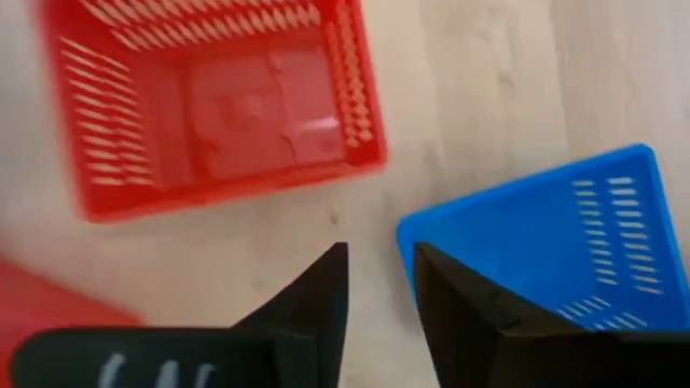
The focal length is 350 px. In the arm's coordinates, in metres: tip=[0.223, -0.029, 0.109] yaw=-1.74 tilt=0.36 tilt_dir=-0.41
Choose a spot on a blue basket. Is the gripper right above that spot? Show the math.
Blue basket: pixel (564, 233)
Spot straight below the gripper: (345, 224)
Error right in the image ≈ 0.156 m
Error up in the image ≈ -0.008 m
Image right, in the arm's axes = (cos(yaw), sin(yaw)) = (cos(-1.74), sin(-1.74)) = (-0.168, -0.986)
Image up, in the arm's axes = (-sin(yaw), cos(yaw)) = (0.986, -0.168)
Move = error right × image right + error up × image up = 0.156 × (-0.168, -0.986) + (-0.008) × (0.986, -0.168) = (-0.034, -0.152) m
New position = tip + move = (0.223, -0.029) + (-0.034, -0.152) = (0.189, -0.181) m
Distance to move = √((-0.034)² + (-0.152)²) = 0.156 m
Lined up (within 0.02 m)? 0.156 ≥ 0.02, so no
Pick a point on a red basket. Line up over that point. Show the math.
Red basket: pixel (219, 104)
Spot straight below the gripper: (345, 224)
Error right in the image ≈ -0.079 m
Error up in the image ≈ 0.077 m
Image right, in the arm's axes = (cos(yaw), sin(yaw)) = (cos(-1.74), sin(-1.74)) = (-0.168, -0.986)
Image up, in the arm's axes = (-sin(yaw), cos(yaw)) = (0.986, -0.168)
Move = error right × image right + error up × image up = -0.079 × (-0.168, -0.986) + 0.077 × (0.986, -0.168) = (0.089, 0.065) m
New position = tip + move = (0.223, -0.029) + (0.089, 0.065) = (0.312, 0.036) m
Distance to move = √(0.089² + 0.065²) = 0.110 m
Lined up to begin with (within 0.02 m)? 0.110 ≥ 0.02, so no
